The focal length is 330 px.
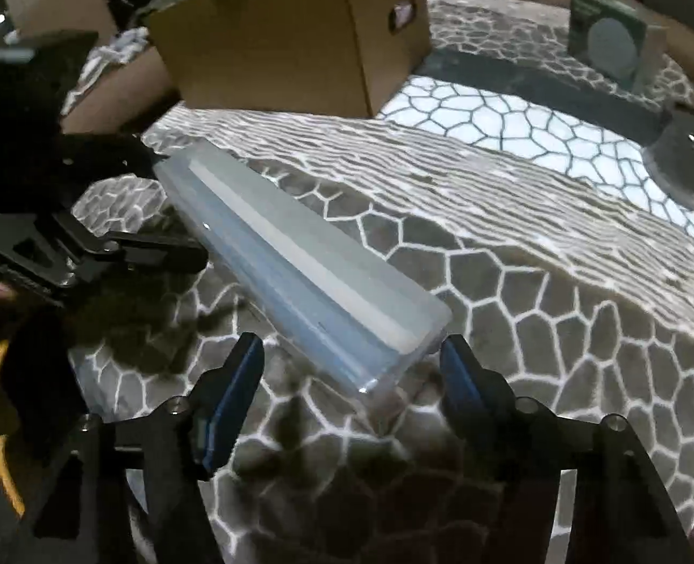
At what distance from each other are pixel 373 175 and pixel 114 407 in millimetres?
249

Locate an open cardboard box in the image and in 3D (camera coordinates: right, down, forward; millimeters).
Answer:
[298, 44], at (-42, -198, 225)

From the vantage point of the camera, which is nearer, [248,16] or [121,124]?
[248,16]

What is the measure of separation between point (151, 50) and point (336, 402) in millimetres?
1055

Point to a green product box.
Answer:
(610, 38)

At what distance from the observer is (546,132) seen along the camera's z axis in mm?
227

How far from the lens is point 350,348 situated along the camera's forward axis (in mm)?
109

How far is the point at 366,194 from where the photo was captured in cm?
22.6

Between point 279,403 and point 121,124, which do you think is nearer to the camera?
point 279,403

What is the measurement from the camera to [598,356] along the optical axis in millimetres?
135

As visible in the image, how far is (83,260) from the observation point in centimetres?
11.7

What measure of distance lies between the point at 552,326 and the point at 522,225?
6.9 centimetres

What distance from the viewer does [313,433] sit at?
0.15m

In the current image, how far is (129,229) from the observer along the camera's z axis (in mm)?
258

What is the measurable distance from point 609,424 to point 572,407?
3.06 inches

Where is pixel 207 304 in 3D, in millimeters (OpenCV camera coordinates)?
(-89, 15, 199)

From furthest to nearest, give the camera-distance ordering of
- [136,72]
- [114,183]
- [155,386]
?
1. [136,72]
2. [114,183]
3. [155,386]

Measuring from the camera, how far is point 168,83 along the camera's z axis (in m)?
0.67

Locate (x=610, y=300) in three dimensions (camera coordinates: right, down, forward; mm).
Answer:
(152, 14, 147)
